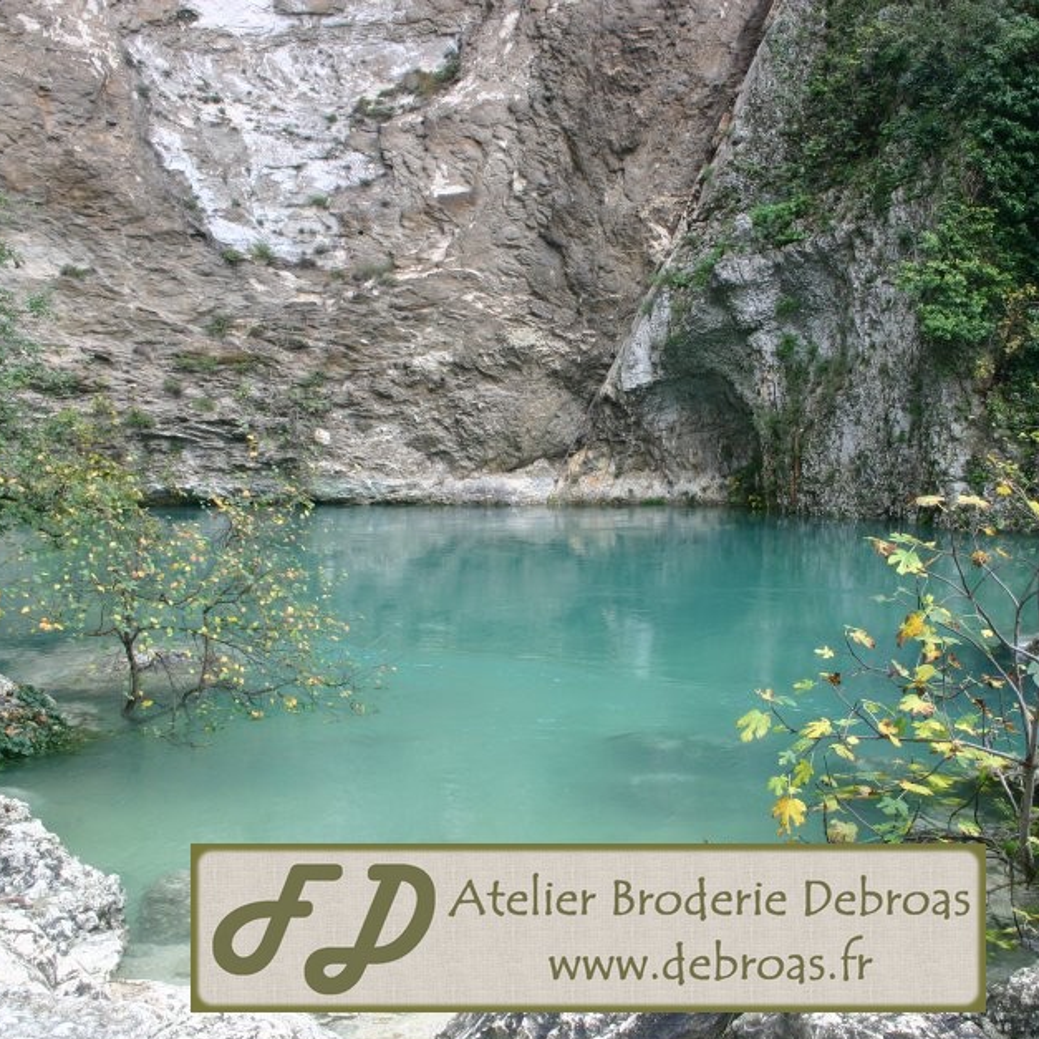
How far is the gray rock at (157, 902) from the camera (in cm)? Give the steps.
Endpoints: (169, 873), (168, 944)
Real size ≈ 31.9 cm
Size in pixels = √((169 - 168)² + (944 - 873)²) = 71 px
Focal length ≈ 1020 px
Depth = focal length × real size / size in pixels = 1020 × 31.9 / 71 = 458.3 cm
